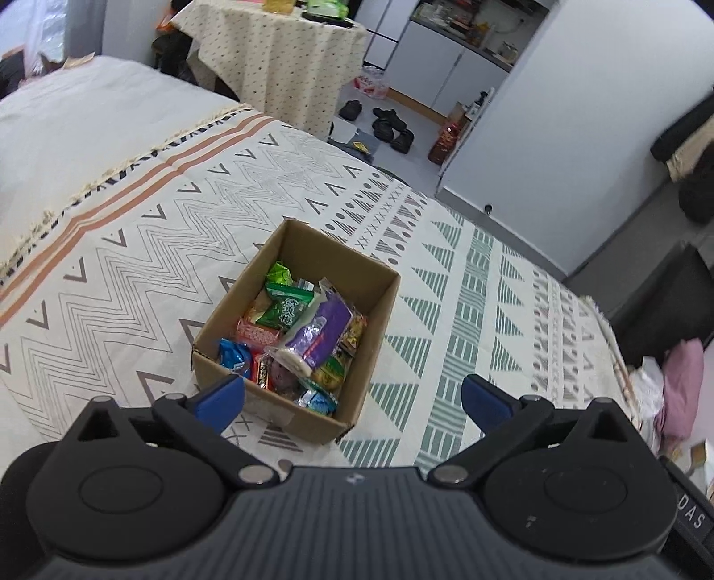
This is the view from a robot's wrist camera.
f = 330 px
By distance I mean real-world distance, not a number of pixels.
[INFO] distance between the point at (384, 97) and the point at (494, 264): 87.9 inches
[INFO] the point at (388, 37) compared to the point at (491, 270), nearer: the point at (491, 270)
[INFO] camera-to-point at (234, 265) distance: 16.9 inches
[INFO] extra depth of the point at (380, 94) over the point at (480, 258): 62.3 inches
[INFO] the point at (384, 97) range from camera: 90.4 inches
